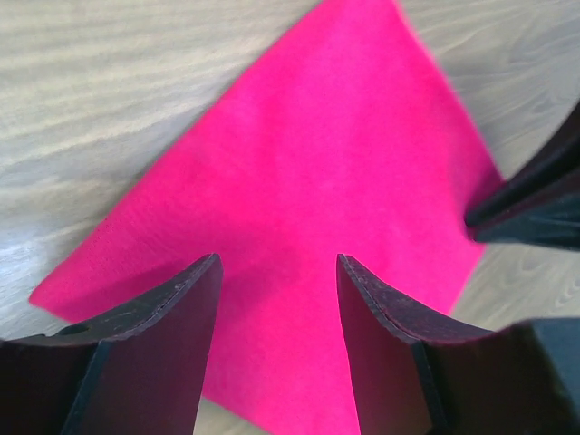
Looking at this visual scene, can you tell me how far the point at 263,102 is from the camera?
0.199 m

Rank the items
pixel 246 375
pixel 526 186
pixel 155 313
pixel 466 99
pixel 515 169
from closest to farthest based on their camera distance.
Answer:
pixel 155 313
pixel 246 375
pixel 526 186
pixel 466 99
pixel 515 169

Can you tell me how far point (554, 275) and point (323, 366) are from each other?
32.5 cm

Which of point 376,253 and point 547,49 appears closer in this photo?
point 376,253

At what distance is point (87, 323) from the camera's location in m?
0.079

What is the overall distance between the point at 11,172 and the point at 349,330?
0.159 m

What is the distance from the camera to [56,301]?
0.148 m

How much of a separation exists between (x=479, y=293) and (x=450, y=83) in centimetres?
18.8

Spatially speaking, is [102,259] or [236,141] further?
[236,141]

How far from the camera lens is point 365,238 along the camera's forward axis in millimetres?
232

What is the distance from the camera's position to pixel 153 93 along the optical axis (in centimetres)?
18.5

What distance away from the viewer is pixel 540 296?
14.72 inches

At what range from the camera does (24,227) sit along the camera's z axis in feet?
0.514

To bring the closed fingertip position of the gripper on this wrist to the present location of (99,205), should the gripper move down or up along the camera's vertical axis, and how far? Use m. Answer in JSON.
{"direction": "up", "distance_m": 0.025}

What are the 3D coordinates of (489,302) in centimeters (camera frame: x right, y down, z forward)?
(18.4, 7.4, 32.9)

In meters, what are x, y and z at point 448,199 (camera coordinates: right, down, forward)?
(0.118, -0.017, 0.268)

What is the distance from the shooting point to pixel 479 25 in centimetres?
32.8

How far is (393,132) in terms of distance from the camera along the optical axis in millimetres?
247

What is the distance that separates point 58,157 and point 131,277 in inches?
2.59

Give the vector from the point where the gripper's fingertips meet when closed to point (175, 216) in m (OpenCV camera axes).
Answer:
(-0.052, -0.019, 0.024)

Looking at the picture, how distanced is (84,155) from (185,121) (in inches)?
2.08

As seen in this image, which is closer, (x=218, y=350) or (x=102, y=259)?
(x=102, y=259)

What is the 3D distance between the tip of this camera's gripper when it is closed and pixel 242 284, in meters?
0.047

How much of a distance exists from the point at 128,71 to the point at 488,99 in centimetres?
31.2

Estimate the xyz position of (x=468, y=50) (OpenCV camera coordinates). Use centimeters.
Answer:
(16.0, -15.6, 31.8)

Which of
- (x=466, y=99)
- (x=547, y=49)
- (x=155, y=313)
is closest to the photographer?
(x=155, y=313)

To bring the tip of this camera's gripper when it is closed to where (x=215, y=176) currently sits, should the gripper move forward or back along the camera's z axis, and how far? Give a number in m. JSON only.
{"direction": "forward", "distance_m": 0.034}
